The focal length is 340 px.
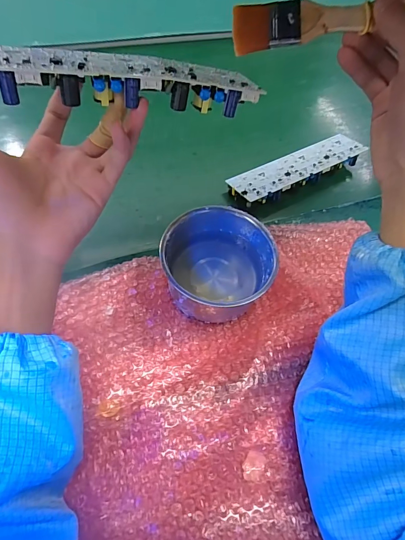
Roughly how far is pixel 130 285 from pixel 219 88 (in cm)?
21.5

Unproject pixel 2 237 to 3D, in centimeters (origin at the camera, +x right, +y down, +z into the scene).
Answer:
(-15.0, -2.4, 25.2)

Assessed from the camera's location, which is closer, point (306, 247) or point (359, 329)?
point (359, 329)

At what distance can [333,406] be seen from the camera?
11.99 inches

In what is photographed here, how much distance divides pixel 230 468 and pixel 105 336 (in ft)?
0.564

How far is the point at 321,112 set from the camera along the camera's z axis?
2.027 ft

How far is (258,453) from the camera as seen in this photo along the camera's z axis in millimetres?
319

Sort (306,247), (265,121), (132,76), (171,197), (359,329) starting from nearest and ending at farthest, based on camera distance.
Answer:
(132,76)
(359,329)
(306,247)
(171,197)
(265,121)

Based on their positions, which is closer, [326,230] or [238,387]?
[238,387]

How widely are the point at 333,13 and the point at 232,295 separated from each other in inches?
10.56

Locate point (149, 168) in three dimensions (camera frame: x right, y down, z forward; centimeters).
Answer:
(-8.2, -15.6, 52.2)

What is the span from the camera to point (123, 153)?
0.270 m

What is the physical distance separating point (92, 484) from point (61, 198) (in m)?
0.250

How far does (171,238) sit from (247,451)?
0.736ft

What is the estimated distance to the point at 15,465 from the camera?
0.726ft

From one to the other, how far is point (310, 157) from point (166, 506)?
1.630 feet

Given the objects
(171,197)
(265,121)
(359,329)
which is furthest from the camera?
(265,121)

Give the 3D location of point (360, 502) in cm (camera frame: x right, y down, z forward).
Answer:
(12.3, 18.1, 26.3)

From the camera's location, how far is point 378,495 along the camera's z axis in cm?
25.9

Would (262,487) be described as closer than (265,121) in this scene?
Yes

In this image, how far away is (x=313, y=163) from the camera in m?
0.524

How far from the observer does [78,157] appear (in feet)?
0.949

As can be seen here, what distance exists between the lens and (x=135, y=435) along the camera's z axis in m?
0.315
